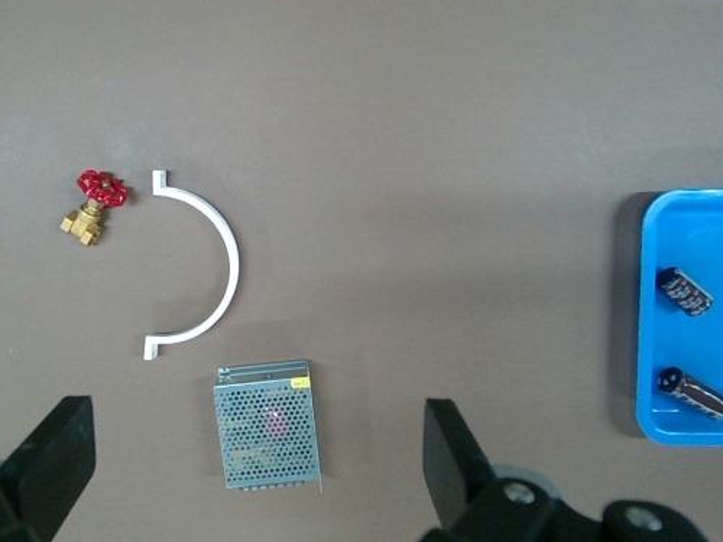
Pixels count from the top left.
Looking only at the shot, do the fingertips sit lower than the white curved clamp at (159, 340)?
Yes

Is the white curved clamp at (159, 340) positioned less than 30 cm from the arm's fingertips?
No

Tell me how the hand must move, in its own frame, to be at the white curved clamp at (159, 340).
Left: 12.9 cm, down: 10.2 cm and forward: 40.8 cm

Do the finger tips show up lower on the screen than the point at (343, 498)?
No

